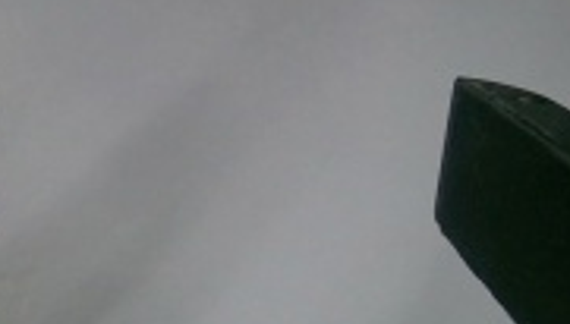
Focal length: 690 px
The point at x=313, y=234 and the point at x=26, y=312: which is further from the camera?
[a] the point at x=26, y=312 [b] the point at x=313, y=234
[b] the point at x=313, y=234
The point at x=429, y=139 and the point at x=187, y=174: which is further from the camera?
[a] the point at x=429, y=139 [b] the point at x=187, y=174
[a] the point at x=429, y=139
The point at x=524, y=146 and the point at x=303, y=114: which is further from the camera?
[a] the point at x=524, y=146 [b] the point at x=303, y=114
[b] the point at x=303, y=114
